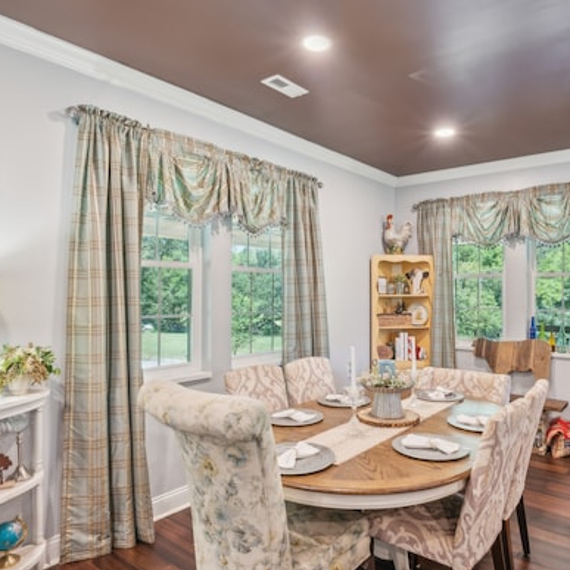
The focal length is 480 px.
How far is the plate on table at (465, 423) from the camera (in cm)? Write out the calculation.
Edge pixels: (447, 421), (487, 424)
Actual size ≈ 19.6 cm
Size in pixels = √((487 - 447)² + (424 - 421)²) = 40 px
Depth = focal length · actual size / size in pixels = 480 · 19.6 / 40 = 235.2 cm
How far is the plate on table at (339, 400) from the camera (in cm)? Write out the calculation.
Edge pixels: (316, 399), (370, 401)
Actual size ≈ 31.8 cm
Size in pixels = √((370 - 316)² + (401 - 399)²) = 54 px
Depth = focal length · actual size / size in pixels = 480 · 31.8 / 54 = 282.7 cm
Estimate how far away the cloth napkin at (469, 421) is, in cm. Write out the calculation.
Edge pixels: (455, 418), (487, 422)
Actual size ≈ 16.0 cm
Size in pixels = √((487 - 455)² + (422 - 418)²) = 32 px
Depth = focal length · actual size / size in pixels = 480 · 16.0 / 32 = 240.0 cm
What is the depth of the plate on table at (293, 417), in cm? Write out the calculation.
Edge pixels: (270, 417), (323, 417)
Actual size ≈ 27.8 cm
Size in pixels = 323 - 270 = 53 px
Depth = focal length · actual size / size in pixels = 480 · 27.8 / 53 = 251.8 cm
